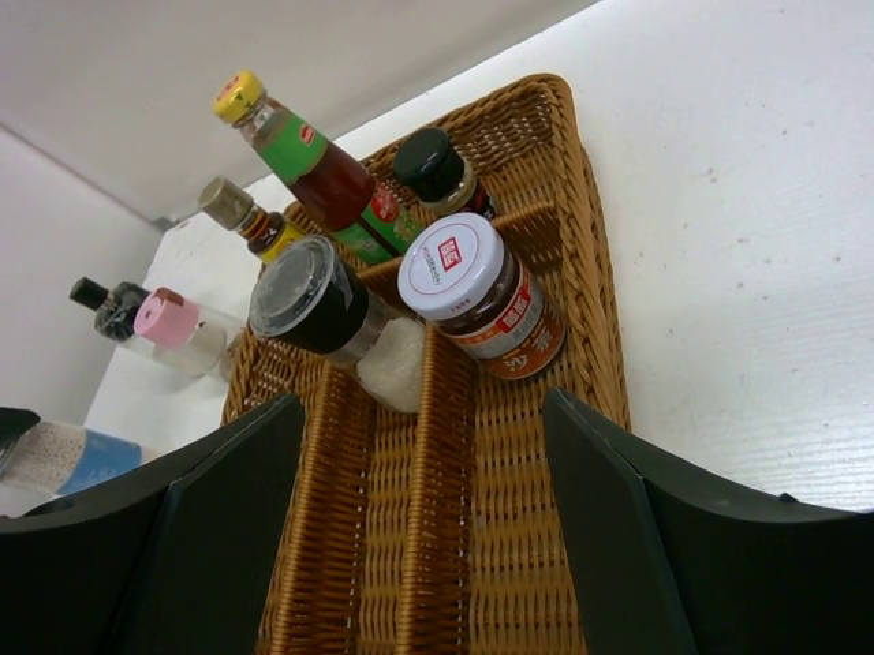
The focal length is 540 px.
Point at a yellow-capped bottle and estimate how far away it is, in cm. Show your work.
Pixel: (337, 191)
Edge pixels: (293, 193), (335, 145)
Size in pixels = √((335 − 293)² + (193 − 145)²) = 64 px
True size ≈ 4.2 cm
Depth = focal length × true size ÷ size in pixels = 540 × 4.2 ÷ 64 = 35.4 cm
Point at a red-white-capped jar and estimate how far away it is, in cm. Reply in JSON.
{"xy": [462, 280], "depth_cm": 26.9}
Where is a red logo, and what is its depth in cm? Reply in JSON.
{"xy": [451, 255], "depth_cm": 28.1}
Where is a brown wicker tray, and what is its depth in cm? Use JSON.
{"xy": [424, 545], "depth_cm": 27.1}
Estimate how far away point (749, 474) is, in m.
0.250
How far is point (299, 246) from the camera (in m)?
0.303
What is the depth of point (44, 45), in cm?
59.9
